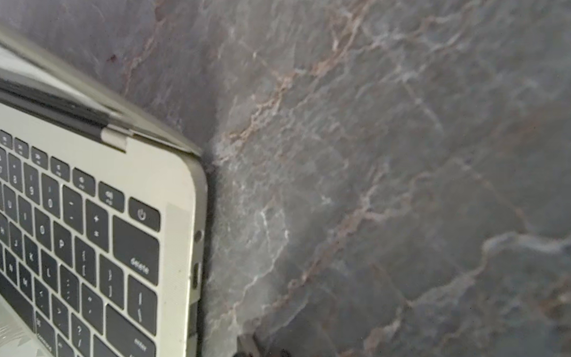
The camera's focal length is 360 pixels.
The camera's distance to the spot at pixel 241,174 comes out to 0.10 meters.
Behind the spot at pixel 510,322, at a greater camera distance, sits the spot at pixel 122,165, by 0.05 meters.
The spot at pixel 365,228 has a depth from the camera of 0.09 meters.
In the real scene, the spot at pixel 365,228 and the spot at pixel 326,229 are separated by 0.01 meters, point to point.
The spot at pixel 326,229 sits 0.09 meters from the camera.
